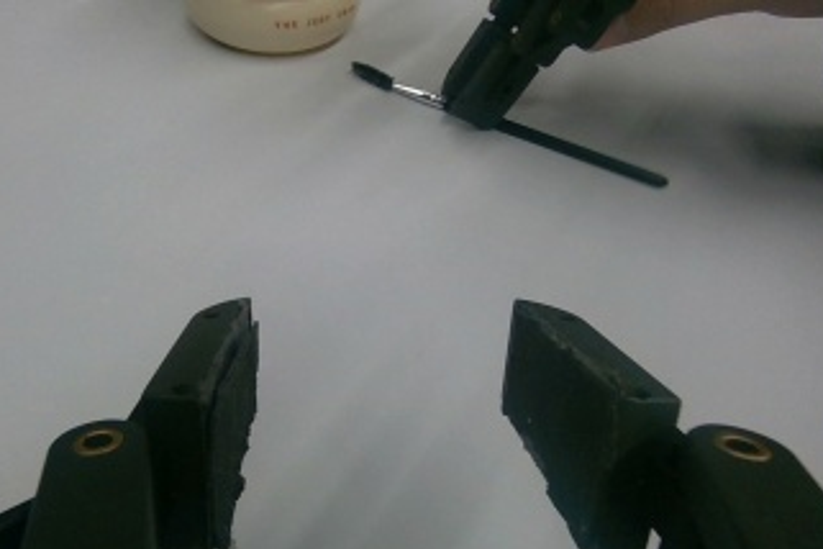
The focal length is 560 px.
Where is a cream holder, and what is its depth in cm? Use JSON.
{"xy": [262, 26], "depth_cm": 29.3}
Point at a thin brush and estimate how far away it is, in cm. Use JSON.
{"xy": [365, 70], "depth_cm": 30.3}
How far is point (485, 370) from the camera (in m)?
0.20
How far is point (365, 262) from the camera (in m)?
0.23
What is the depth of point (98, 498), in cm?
5.9
